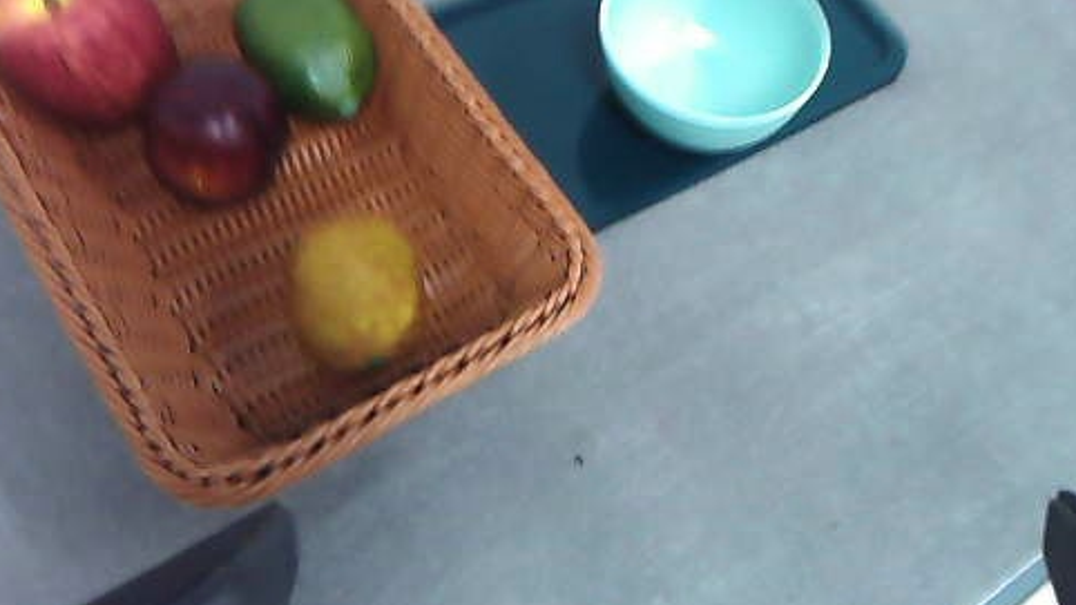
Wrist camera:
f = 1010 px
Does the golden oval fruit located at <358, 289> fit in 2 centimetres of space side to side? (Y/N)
N

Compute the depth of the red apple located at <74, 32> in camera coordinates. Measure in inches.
approx. 17.0 inches

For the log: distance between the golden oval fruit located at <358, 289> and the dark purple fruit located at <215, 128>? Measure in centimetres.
approx. 9.6 centimetres

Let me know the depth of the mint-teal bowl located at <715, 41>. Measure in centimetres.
approx. 58.3 centimetres

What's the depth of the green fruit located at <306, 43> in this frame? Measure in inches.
approx. 18.3 inches

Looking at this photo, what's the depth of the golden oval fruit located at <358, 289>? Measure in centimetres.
approx. 41.9 centimetres

